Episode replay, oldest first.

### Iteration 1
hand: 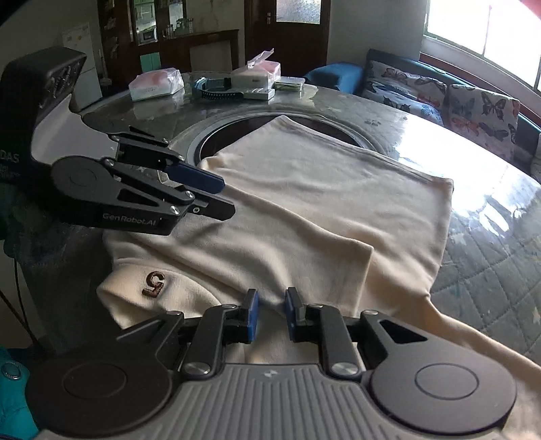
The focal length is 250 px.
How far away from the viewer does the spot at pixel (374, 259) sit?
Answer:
Approximately 19.3 centimetres
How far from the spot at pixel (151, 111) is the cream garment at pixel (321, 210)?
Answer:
Approximately 44.1 centimetres

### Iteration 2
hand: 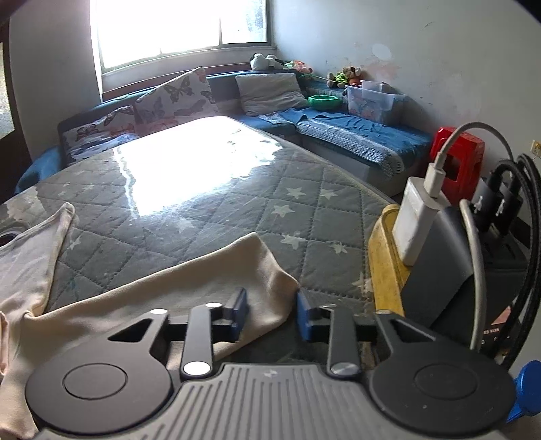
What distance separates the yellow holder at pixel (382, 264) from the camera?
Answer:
Approximately 16.3 centimetres
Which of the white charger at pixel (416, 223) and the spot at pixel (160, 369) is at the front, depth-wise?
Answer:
The spot at pixel (160, 369)
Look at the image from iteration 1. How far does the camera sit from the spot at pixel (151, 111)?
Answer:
Approximately 44.8 centimetres
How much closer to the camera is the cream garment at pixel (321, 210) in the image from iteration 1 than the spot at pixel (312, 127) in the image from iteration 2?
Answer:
131.5 centimetres
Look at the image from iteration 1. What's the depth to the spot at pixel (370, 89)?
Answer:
Approximately 141.2 centimetres
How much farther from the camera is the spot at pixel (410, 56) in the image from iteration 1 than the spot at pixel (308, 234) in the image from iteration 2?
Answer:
114.0 centimetres
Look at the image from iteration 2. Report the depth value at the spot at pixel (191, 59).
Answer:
Approximately 212.5 centimetres
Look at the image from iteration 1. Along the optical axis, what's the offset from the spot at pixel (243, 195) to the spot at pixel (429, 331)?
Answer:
Approximately -9.5 centimetres
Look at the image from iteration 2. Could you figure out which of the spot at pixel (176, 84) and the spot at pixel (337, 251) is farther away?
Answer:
The spot at pixel (176, 84)
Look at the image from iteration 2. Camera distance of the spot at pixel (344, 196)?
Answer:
Approximately 27.6 centimetres
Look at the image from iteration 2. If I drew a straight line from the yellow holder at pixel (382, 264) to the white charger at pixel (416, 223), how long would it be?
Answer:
Approximately 4.6 centimetres
